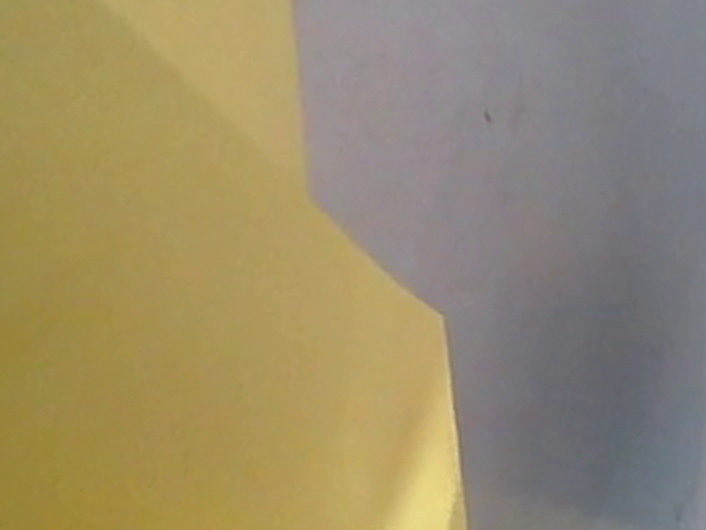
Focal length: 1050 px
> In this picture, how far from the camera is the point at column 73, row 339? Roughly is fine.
About 74 mm.
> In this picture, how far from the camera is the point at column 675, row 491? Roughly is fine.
About 219 mm.
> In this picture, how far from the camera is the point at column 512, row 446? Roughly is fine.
About 148 mm.
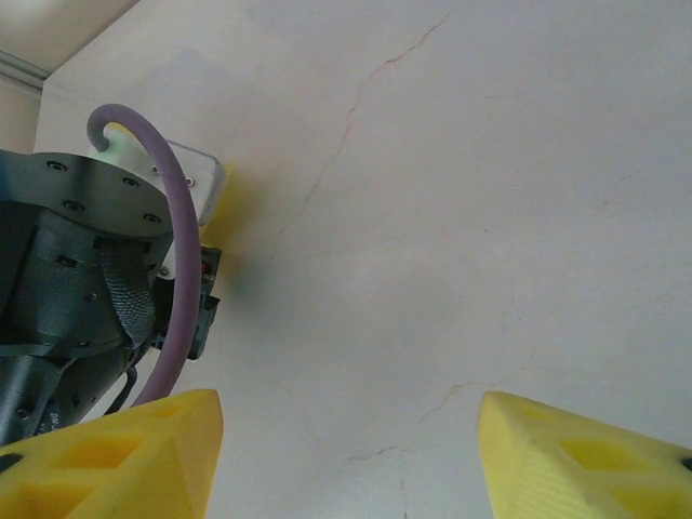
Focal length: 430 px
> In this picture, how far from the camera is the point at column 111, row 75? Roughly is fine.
About 549 mm.
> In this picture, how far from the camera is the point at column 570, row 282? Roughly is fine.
About 201 mm.
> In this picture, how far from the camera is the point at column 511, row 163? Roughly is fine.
About 226 mm.
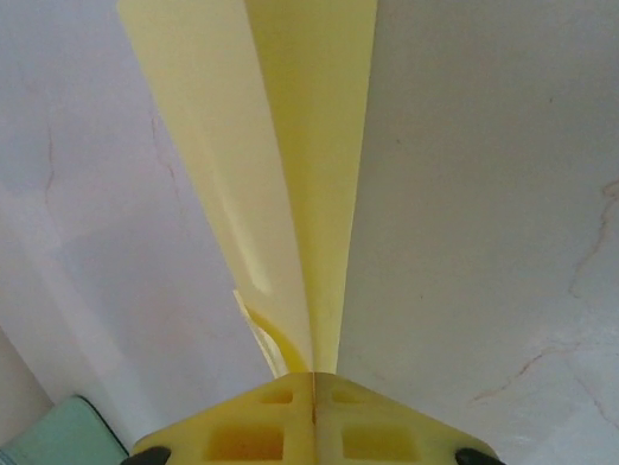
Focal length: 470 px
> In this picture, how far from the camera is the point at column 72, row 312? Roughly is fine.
About 384 mm.
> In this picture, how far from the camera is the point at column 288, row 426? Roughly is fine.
About 70 mm.
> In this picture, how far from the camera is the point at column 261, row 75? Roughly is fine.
About 146 mm.
